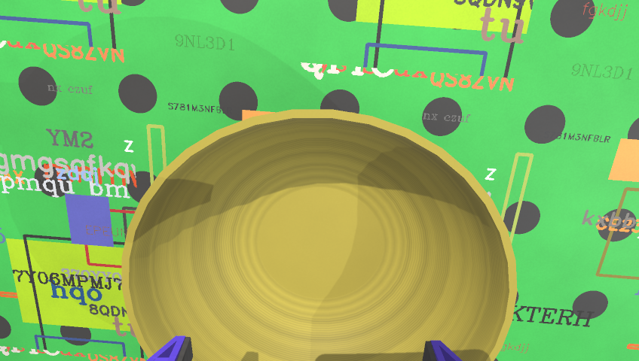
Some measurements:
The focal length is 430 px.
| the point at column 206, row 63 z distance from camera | 19.6 centimetres |
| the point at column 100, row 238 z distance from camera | 22.9 centimetres |
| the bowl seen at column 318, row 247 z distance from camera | 22.1 centimetres |
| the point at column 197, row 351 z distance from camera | 20.6 centimetres |
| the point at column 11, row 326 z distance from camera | 25.1 centimetres |
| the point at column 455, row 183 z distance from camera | 16.8 centimetres |
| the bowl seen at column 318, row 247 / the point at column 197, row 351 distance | 7.6 centimetres |
